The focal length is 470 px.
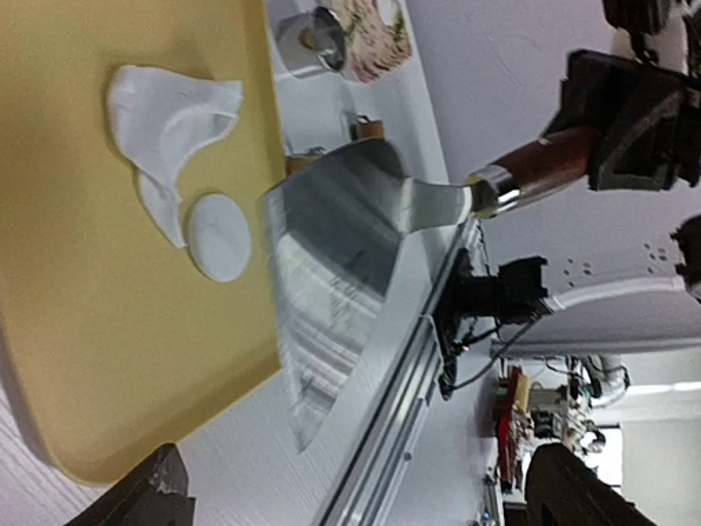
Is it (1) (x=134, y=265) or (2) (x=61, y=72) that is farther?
(1) (x=134, y=265)

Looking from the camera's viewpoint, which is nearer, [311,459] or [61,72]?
[61,72]

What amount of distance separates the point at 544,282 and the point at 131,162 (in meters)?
0.514

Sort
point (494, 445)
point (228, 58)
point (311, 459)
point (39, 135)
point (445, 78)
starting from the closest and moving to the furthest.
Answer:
point (39, 135)
point (228, 58)
point (311, 459)
point (445, 78)
point (494, 445)

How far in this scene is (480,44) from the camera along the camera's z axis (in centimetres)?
66.0

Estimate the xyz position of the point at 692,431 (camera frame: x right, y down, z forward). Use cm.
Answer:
(319.3, 165.3, 343.9)

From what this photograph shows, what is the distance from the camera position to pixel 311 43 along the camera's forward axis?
0.344 meters

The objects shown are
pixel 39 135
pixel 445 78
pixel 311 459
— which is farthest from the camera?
pixel 445 78

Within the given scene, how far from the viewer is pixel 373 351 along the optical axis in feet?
1.573

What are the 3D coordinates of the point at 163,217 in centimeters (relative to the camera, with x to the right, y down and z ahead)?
(-10.2, -2.4, 24.3)

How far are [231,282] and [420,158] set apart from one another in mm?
423

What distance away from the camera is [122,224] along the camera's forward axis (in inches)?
8.73

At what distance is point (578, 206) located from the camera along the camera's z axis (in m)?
0.731

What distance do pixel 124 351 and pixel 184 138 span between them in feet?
0.405

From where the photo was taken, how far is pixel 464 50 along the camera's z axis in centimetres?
67.4

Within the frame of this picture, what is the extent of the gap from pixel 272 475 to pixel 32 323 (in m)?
0.211

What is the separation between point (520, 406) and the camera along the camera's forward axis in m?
0.920

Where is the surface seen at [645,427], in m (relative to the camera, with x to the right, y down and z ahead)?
(2.773, 1.609, 3.688)

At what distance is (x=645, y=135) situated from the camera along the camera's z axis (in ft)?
0.704

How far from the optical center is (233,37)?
299 millimetres

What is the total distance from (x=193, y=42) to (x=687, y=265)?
0.558 m

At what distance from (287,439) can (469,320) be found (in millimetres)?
433

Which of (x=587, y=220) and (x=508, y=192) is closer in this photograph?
(x=508, y=192)
